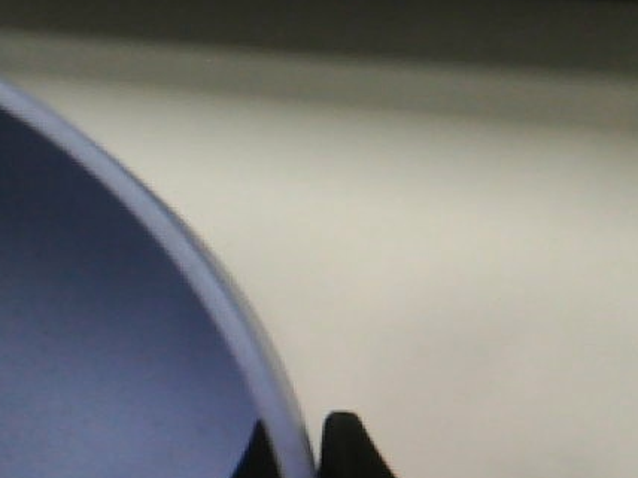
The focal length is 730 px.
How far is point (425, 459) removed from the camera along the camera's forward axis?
14.50 inches

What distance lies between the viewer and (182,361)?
160mm

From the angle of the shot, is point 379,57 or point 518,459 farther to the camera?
point 518,459

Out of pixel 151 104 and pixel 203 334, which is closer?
pixel 203 334

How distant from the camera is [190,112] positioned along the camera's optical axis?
14.03 inches

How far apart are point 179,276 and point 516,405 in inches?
9.65

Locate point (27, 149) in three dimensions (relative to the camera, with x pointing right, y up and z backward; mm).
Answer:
(-55, 17, -140)

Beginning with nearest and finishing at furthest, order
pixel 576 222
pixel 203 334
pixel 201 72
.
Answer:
pixel 203 334
pixel 576 222
pixel 201 72

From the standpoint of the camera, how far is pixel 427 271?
1.128 feet

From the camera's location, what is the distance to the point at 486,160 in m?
0.323

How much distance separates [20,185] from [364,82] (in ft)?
0.682

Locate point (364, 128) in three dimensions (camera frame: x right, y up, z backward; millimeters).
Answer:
(21, 50, -335)

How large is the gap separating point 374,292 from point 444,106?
0.308ft

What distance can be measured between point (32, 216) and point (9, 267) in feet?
0.051

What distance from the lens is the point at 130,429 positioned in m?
0.165

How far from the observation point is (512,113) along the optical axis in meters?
0.315

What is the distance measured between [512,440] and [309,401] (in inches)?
4.06

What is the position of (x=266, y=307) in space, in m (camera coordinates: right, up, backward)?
(-0.027, -0.035, -0.373)

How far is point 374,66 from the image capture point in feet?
1.066

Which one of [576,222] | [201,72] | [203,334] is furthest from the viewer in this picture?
[201,72]

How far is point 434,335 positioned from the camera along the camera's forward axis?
1.151 feet

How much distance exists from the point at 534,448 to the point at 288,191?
0.172m

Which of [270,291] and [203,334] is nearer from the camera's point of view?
[203,334]
